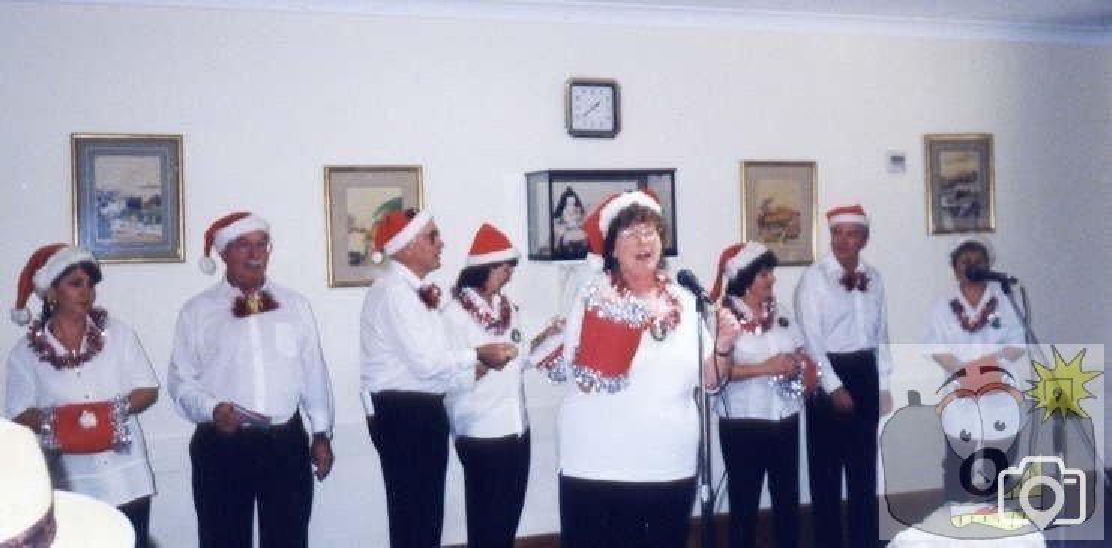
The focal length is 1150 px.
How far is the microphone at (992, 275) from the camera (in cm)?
462.5
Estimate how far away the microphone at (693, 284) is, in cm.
304.9
